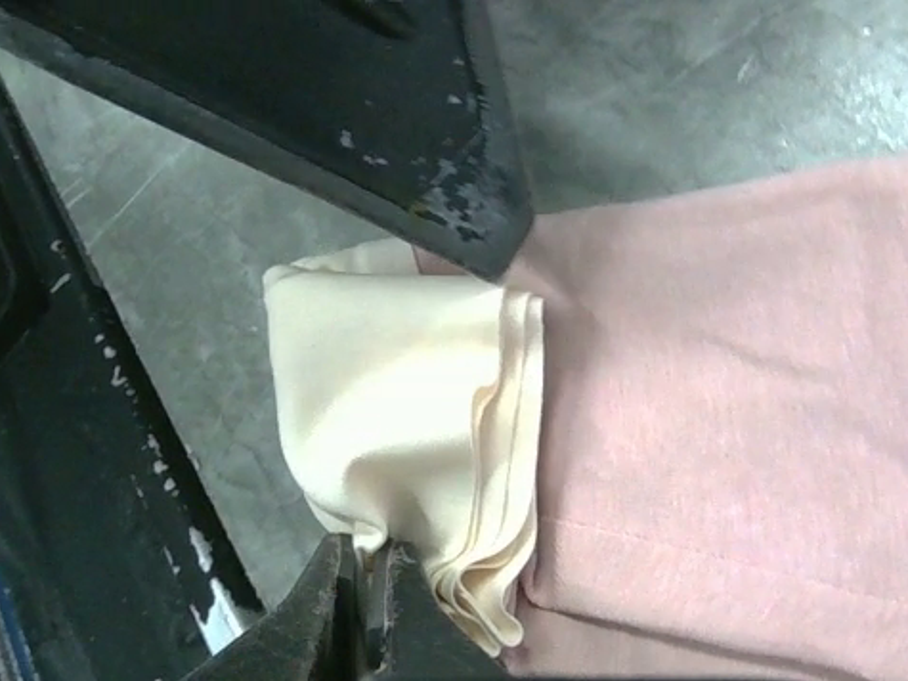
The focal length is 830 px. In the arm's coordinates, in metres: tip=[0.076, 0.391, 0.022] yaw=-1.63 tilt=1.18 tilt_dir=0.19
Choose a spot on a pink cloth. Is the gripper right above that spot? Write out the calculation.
Pink cloth: at (870, 496)
Spot straight below the gripper: (408, 564)
Gap right in the picture ~ 0.078 m
Gap up in the picture ~ 0.006 m
Picture right, in the arm's axes = (cos(yaw), sin(yaw)) = (cos(-1.63), sin(-1.63)) = (-0.059, -0.998)
Picture up, in the arm's axes = (-sin(yaw), cos(yaw)) = (0.998, -0.059)
Move = gap right * picture right + gap up * picture up = 0.078 * (-0.059, -0.998) + 0.006 * (0.998, -0.059) = (0.001, -0.078) m
New position = tip + move = (0.076, 0.391) + (0.001, -0.078) = (0.077, 0.313) m
Length of the move = sqrt(0.001**2 + (-0.078)**2) = 0.078 m
Lined up (within 0.02 m)? 0.078 >= 0.02, so no
